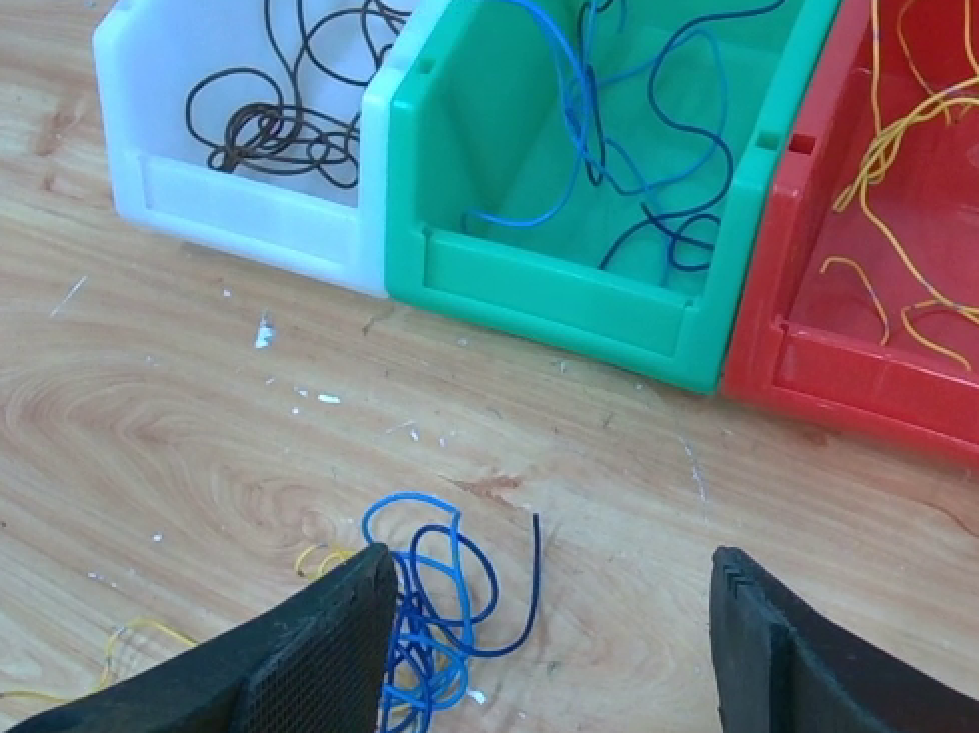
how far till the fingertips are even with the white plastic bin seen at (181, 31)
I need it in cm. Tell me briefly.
About 24.7 centimeters along the axis.
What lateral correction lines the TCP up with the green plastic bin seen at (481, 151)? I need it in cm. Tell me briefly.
It comes to 3.4 centimeters left.
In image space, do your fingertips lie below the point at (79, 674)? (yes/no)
No.
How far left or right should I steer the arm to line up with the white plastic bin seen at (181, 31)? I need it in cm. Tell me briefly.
14.8 centimeters left to line up with the white plastic bin seen at (181, 31).
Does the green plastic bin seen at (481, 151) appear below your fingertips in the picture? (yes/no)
No.
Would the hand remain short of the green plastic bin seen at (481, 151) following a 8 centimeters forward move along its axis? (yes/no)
yes
